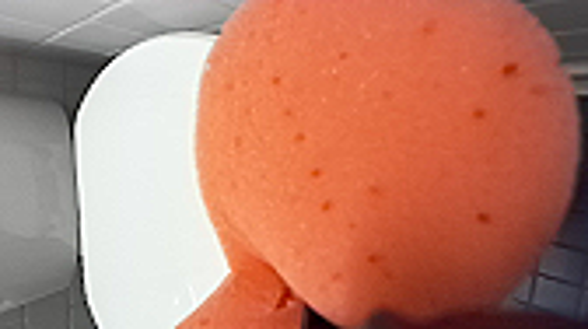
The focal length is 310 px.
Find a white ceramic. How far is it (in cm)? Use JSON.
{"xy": [36, 197], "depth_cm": 46.4}
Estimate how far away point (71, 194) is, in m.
0.50
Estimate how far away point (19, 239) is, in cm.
45.9
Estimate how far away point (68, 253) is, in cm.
51.4
